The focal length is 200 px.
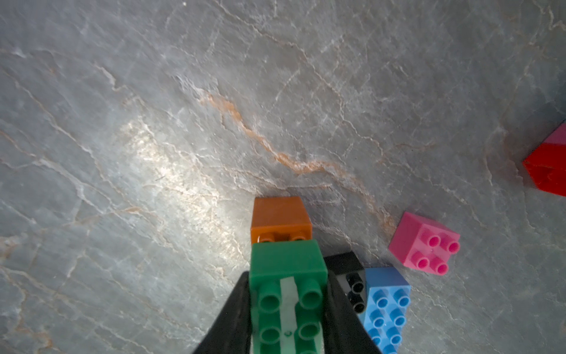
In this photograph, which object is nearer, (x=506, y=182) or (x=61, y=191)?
(x=61, y=191)

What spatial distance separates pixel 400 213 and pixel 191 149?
153 millimetres

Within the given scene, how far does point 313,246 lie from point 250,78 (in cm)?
9.3

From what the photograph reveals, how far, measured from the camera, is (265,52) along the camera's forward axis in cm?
11.5

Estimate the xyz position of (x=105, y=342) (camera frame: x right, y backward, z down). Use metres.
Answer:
(-0.135, -0.149, 0.119)

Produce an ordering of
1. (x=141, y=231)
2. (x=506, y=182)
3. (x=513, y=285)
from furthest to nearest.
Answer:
(x=513, y=285) > (x=506, y=182) > (x=141, y=231)

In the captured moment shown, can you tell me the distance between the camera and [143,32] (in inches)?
4.20

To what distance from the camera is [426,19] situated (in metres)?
0.12

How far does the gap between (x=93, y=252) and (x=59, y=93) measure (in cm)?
9.3

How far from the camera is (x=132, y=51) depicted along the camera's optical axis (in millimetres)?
108

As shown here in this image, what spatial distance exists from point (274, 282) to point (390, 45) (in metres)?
0.14

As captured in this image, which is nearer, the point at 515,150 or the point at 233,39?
the point at 233,39

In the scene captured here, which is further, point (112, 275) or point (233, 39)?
point (112, 275)

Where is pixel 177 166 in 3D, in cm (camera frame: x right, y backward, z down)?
(-6.7, -12.5, -0.3)

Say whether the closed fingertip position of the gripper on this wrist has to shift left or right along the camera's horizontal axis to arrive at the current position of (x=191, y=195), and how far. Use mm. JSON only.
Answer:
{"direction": "left", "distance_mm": 61}

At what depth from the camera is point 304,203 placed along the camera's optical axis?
139 millimetres

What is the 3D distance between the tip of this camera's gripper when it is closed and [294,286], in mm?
27

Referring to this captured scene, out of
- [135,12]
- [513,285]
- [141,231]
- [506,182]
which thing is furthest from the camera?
[513,285]

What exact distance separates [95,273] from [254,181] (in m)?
0.12

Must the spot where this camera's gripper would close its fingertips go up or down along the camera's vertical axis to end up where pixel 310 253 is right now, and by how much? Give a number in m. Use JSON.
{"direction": "up", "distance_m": 0.020}

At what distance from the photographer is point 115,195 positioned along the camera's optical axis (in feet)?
0.41

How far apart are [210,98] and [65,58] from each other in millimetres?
76

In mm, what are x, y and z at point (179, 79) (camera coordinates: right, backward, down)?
(-60, -114, -49)

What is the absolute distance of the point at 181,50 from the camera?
11.0 cm

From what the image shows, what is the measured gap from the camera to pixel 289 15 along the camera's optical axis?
4.40 inches

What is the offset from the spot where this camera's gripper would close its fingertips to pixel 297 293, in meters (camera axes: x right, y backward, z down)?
(0.004, 0.023, -0.009)

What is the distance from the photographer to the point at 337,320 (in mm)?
59
